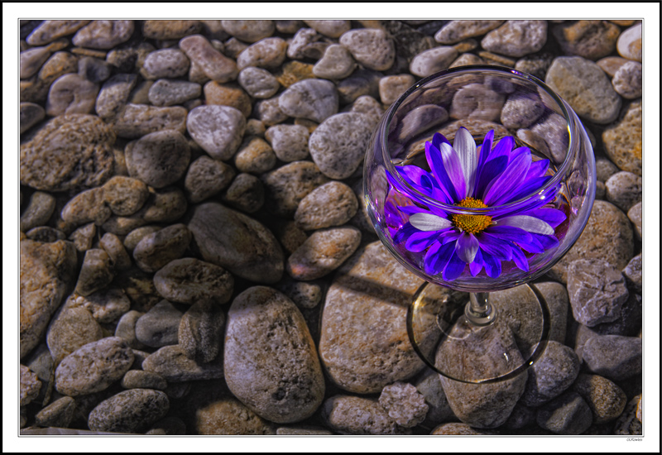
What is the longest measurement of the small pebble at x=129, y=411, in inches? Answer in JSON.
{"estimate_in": 1.5}
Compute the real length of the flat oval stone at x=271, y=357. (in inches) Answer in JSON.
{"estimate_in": 2.6}
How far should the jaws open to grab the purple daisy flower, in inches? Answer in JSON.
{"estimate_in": 2.8}
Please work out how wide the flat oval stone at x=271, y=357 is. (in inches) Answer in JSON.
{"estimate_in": 1.7}
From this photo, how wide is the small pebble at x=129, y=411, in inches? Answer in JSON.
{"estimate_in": 0.8}
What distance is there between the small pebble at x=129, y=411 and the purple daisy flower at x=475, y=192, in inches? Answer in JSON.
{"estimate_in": 7.4}
